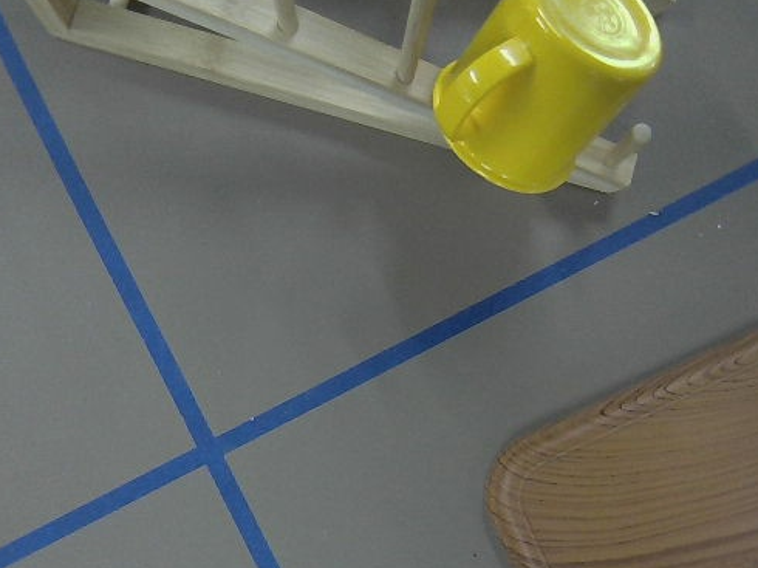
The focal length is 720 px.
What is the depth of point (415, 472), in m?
0.374
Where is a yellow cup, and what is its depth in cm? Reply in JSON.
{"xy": [553, 65], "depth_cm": 27.1}
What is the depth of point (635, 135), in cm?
32.6
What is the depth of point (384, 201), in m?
0.379
